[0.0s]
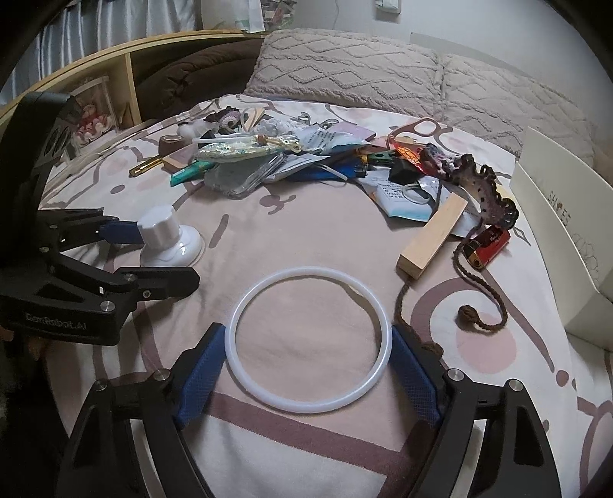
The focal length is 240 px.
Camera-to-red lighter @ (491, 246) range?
roughly 0.152 m
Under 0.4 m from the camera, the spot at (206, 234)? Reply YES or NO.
YES
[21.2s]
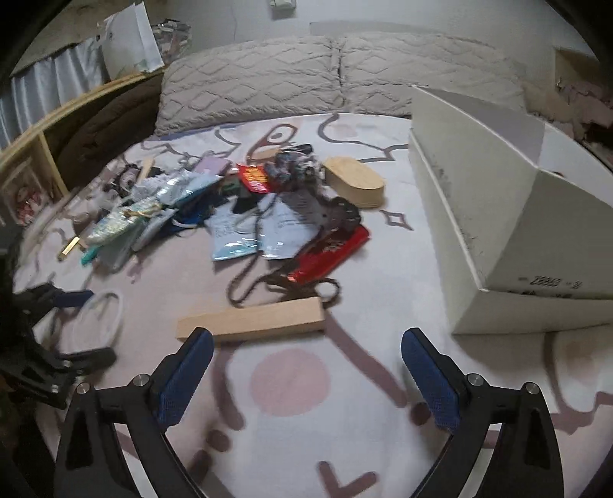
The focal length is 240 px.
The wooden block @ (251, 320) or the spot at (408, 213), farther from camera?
the spot at (408, 213)
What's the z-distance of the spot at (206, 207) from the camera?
roughly 0.239 m
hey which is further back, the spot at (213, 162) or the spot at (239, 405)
the spot at (213, 162)
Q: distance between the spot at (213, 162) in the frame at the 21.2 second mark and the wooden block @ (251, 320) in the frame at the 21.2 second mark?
roughly 0.249 m
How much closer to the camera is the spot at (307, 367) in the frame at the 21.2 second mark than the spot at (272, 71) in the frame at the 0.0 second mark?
0.473 m
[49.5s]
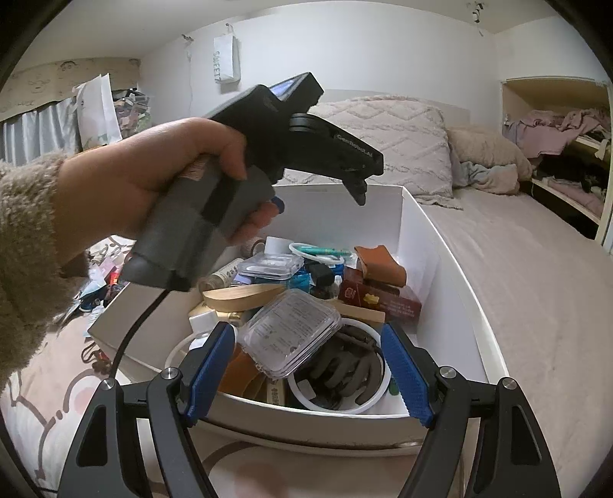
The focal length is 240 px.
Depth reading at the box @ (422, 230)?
roughly 0.235 m
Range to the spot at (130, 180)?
roughly 0.088 m
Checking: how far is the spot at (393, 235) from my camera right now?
roughly 0.349 m
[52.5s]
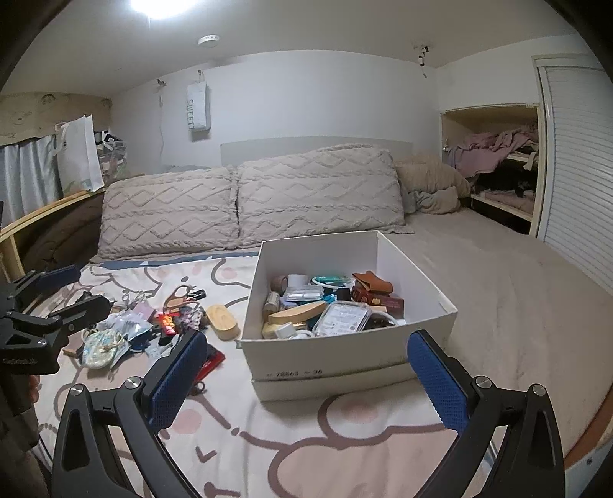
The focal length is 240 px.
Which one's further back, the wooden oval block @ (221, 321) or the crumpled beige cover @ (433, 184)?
the crumpled beige cover
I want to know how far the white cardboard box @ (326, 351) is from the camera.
roughly 0.242 m
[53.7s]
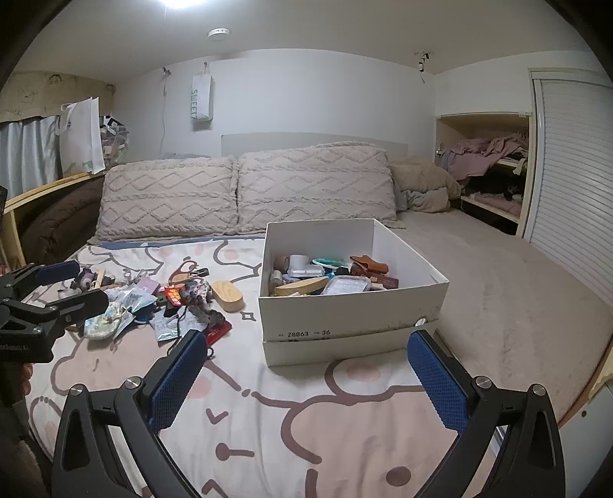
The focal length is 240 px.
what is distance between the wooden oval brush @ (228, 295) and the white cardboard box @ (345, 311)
roughly 0.241 m
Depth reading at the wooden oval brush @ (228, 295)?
roughly 0.423 m
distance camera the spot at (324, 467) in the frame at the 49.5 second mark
roughly 0.128 m
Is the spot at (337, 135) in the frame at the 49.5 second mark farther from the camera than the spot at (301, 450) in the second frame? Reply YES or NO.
YES
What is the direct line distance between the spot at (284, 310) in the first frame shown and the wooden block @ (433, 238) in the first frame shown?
roughly 0.107 m
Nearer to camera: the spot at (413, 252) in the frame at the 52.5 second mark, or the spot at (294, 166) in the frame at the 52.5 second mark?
the spot at (413, 252) in the frame at the 52.5 second mark
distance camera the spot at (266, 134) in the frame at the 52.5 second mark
roughly 1.171 m
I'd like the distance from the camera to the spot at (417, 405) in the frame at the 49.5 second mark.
roughly 0.068 m
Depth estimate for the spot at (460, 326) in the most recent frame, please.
roughly 0.362 m
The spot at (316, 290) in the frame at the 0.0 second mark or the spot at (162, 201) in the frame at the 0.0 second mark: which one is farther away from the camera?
the spot at (162, 201) in the frame at the 0.0 second mark
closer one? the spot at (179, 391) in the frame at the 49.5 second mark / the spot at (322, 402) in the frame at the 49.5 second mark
the spot at (179, 391) in the frame at the 49.5 second mark
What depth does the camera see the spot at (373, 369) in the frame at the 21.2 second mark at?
roughly 0.118 m
